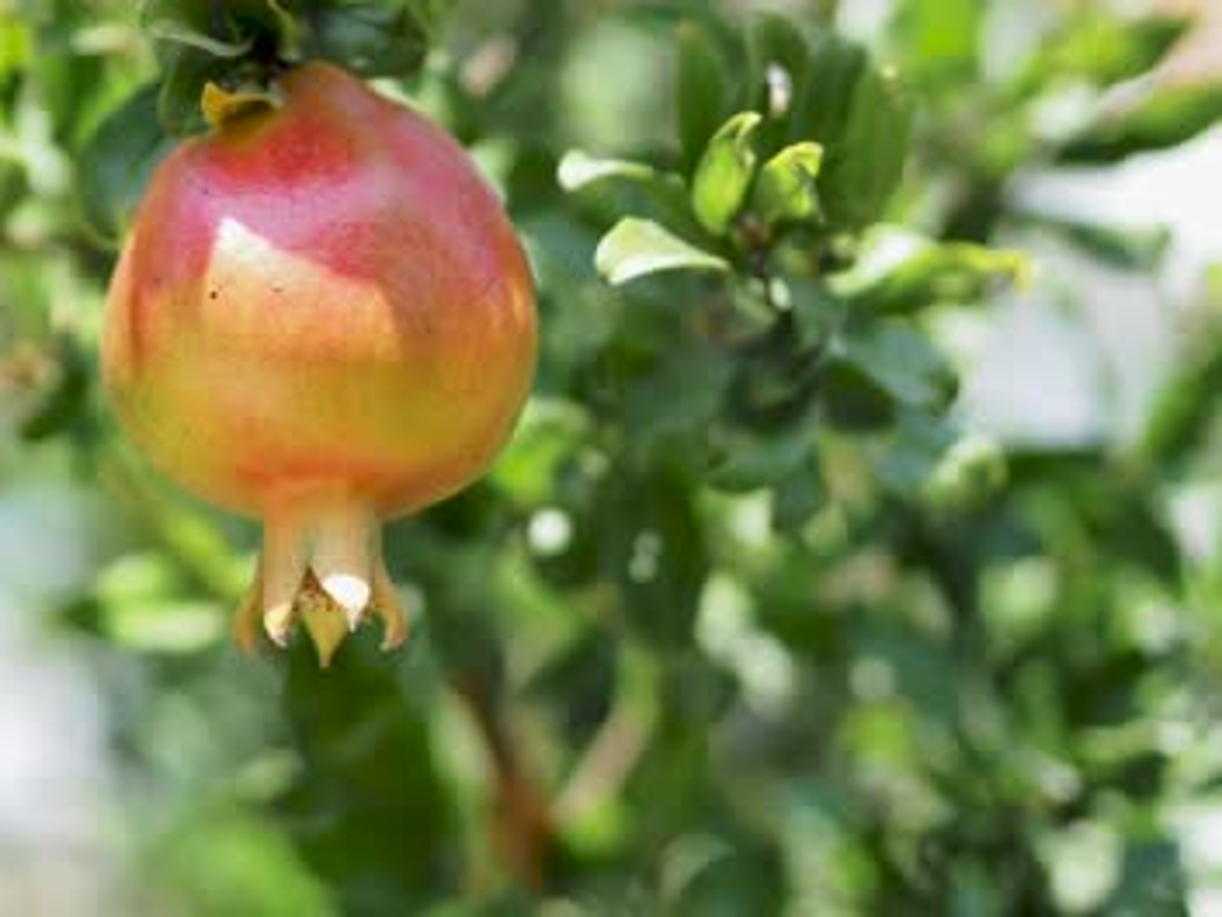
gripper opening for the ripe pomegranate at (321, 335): 7 centimetres.
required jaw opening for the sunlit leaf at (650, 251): 1 centimetre.
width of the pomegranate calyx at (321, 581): 3 centimetres.
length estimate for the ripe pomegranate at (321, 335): 10 centimetres.
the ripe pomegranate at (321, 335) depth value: 69 centimetres.
